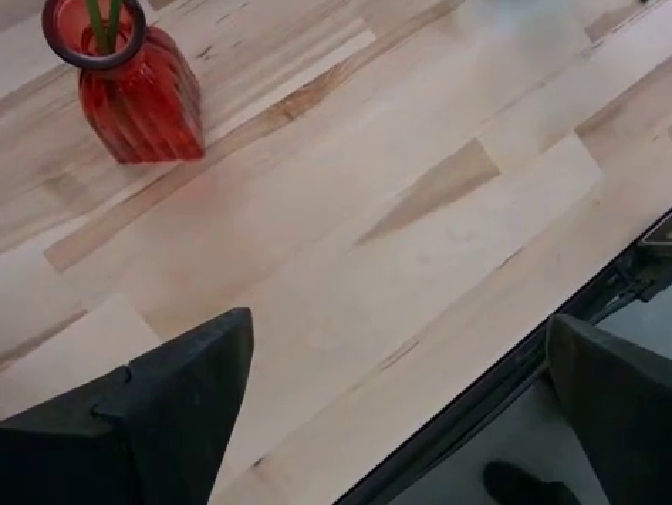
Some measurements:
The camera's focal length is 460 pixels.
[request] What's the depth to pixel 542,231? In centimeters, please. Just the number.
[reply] 32.4
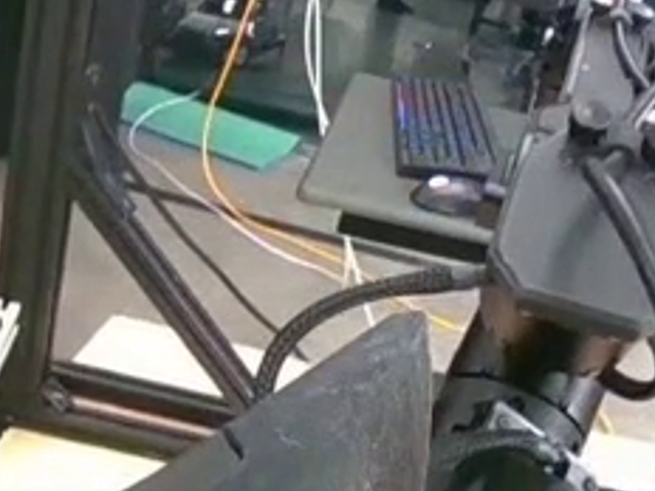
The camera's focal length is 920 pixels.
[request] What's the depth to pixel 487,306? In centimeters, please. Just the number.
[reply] 29.1
